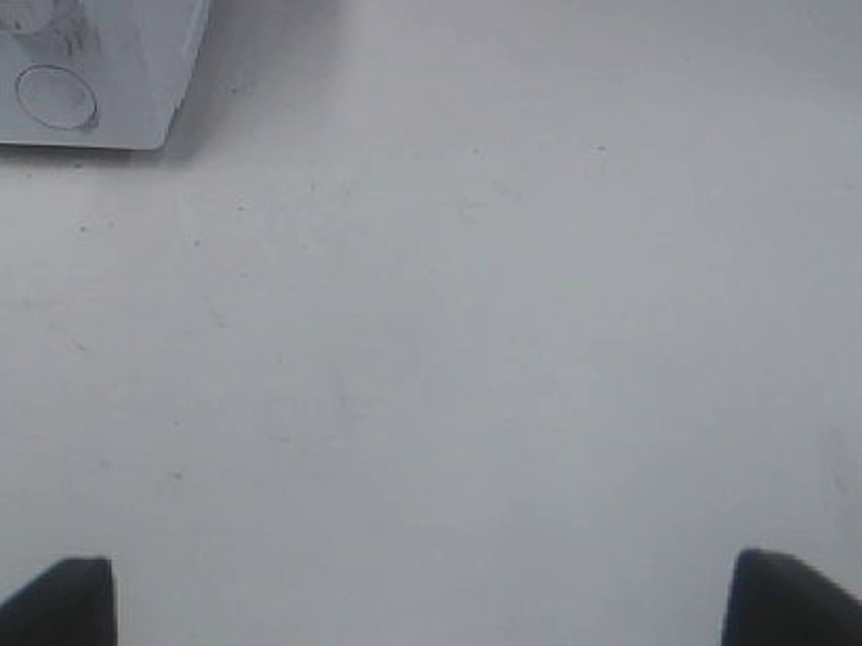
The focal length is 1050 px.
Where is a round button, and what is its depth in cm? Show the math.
Position in the image: (57, 102)
Endpoints: (17, 97), (93, 97)
Span in the image = 93 − 17 = 76 px
True span ≈ 3.5 cm
Distance = focal length × true span ÷ span in the image = 1050 × 3.5 ÷ 76 = 48.4 cm
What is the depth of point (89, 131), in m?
0.508
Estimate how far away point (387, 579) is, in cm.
38.1
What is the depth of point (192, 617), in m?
0.372
